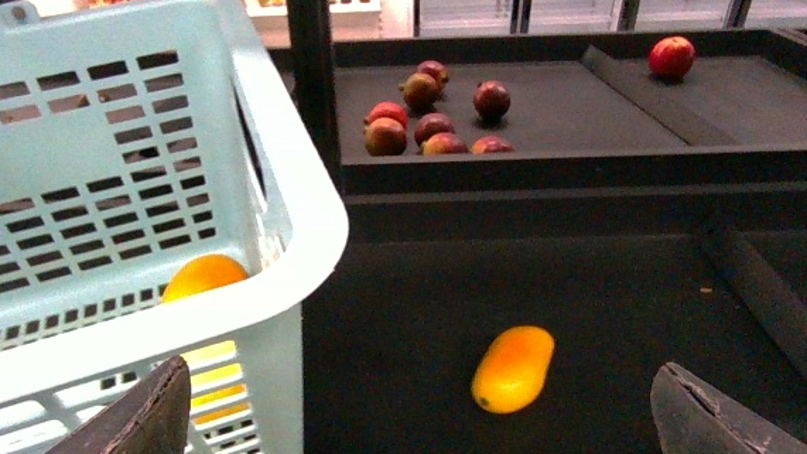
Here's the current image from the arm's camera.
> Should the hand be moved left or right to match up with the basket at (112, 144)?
left
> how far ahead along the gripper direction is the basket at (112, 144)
270 mm
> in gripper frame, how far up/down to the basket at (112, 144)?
down: 50 mm
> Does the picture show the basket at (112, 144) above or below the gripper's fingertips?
above
